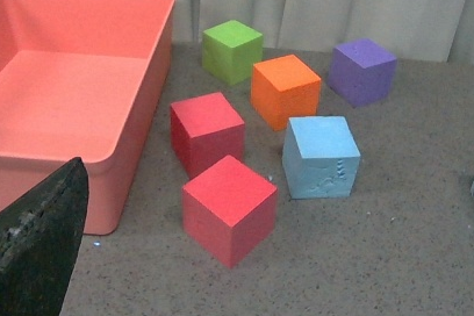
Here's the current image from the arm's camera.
Tell me the width of the red cube seen at (229, 203) in the real world. (Unit: metres) -> 0.079 m
Could you tell me the width of the purple cube seen at (364, 67), in metres? -> 0.080 m
Estimate depth: the purple cube seen at (364, 67). (Unit: metres) -> 0.568 m
